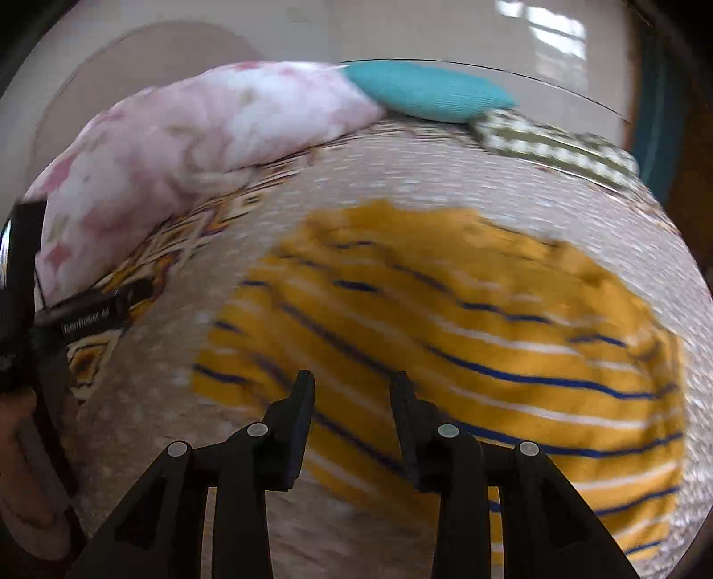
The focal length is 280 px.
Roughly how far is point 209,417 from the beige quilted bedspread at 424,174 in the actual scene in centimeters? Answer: 41.4
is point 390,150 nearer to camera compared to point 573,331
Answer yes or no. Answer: No.
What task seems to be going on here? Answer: Grippers seem to be about to fold or spread out a striped yellow garment or cloth on a bed.
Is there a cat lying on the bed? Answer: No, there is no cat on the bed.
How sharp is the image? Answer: Somewhat blurry, with motion blur
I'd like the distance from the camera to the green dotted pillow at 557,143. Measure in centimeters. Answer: 37.3
